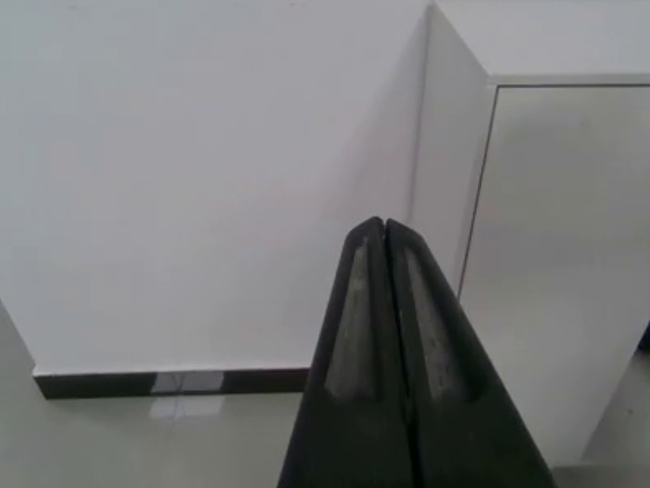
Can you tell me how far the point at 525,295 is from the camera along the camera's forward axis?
56.0cm

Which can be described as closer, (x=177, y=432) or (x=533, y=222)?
(x=533, y=222)

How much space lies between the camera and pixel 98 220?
2.511ft

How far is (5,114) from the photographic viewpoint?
2.185 feet

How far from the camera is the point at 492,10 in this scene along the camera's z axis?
55.6 cm

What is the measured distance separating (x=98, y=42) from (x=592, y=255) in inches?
22.87

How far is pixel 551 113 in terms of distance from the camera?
43.7 centimetres

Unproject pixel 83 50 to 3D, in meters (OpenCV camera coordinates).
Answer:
(-0.274, -0.219, 0.623)

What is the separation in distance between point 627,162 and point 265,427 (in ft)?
2.399

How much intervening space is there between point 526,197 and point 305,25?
31.6 centimetres

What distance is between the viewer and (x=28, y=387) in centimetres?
102.5

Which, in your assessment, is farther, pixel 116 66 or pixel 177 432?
pixel 177 432

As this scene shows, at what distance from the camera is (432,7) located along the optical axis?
0.605 m

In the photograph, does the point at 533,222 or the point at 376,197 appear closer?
the point at 533,222

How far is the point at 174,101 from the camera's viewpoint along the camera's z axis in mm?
663

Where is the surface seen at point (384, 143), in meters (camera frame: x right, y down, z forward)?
(0.078, -0.131, 0.707)

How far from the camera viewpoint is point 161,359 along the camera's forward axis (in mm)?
956

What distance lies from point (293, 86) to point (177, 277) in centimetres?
35.3

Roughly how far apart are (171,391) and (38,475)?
0.246 m

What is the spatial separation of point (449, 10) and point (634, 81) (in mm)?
211

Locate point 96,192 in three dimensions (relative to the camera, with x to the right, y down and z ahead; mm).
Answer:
(-308, -69, 737)
